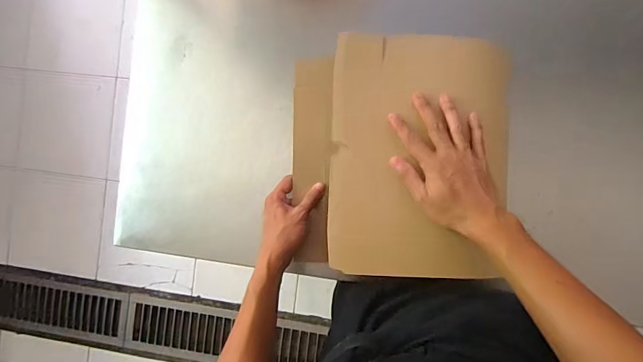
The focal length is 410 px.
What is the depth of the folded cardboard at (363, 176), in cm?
57.9
